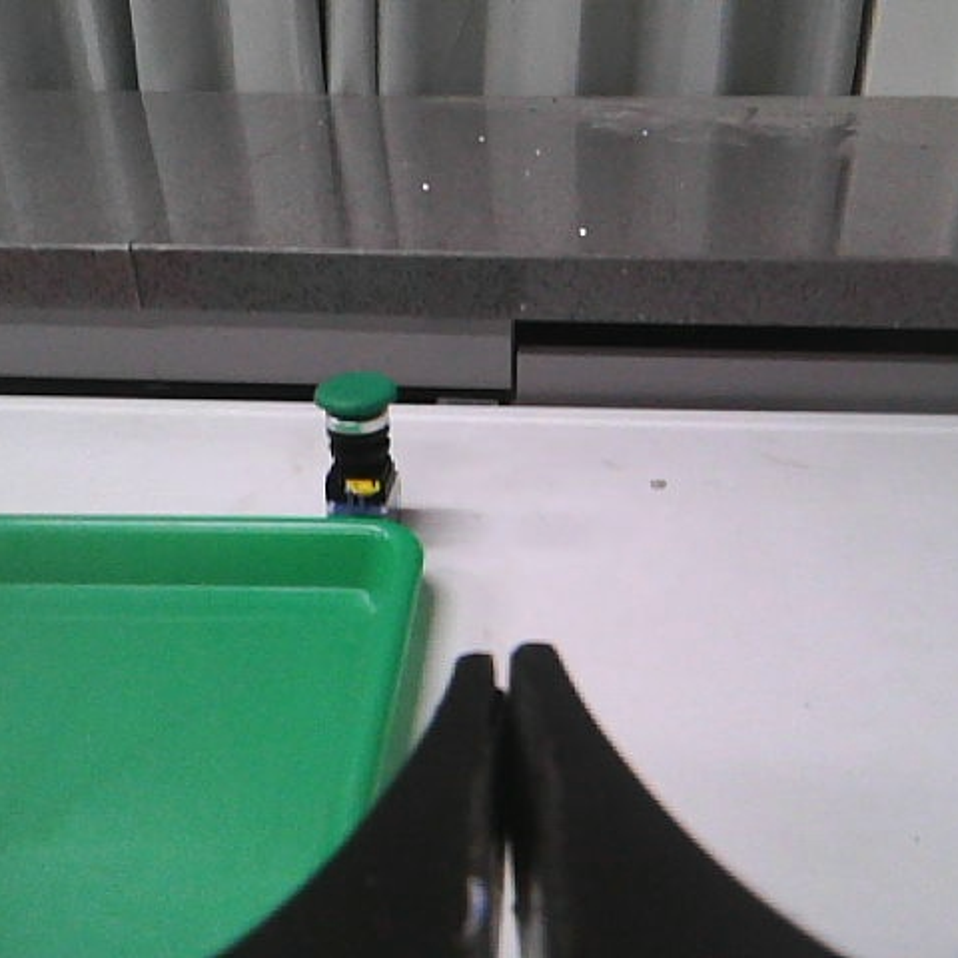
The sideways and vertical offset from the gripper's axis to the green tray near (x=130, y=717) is 14.2 cm left and 15.2 cm down.
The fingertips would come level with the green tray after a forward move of 21.8 cm.
